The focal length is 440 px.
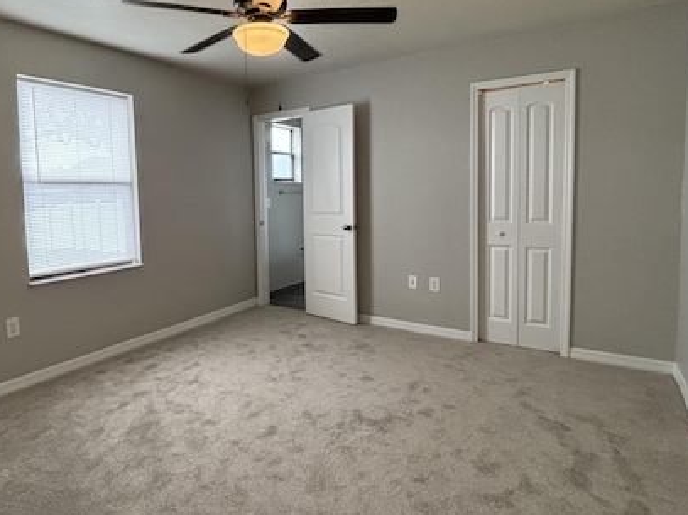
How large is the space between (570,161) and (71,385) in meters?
3.78

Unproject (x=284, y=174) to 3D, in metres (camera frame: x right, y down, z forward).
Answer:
(-0.84, -1.14, 5.81)

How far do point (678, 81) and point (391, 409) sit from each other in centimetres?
274

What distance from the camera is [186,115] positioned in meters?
3.82

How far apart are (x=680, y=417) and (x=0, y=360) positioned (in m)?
3.97

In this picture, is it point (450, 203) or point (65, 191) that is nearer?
point (65, 191)

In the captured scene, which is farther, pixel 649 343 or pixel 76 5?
pixel 649 343

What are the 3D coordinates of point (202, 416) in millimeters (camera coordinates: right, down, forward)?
(-822, 889, 2469)

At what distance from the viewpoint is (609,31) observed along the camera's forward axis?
3154 mm

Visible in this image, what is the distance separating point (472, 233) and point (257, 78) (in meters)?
2.52

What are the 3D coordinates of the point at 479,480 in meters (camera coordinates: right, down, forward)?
(0.55, 0.94, 2.07)

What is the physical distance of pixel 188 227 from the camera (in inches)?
155

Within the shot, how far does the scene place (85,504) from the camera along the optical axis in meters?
1.73

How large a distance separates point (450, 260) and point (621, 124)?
1.50m

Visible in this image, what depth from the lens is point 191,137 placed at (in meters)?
3.90

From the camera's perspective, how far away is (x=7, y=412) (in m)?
2.39

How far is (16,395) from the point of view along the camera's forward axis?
260cm

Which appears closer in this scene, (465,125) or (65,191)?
(65,191)

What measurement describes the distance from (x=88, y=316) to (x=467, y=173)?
125 inches

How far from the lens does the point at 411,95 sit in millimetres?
3829

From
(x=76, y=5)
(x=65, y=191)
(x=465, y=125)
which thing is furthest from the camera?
(x=465, y=125)

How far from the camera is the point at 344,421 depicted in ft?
8.21

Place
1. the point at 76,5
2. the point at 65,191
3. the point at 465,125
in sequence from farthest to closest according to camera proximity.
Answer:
the point at 465,125 → the point at 65,191 → the point at 76,5
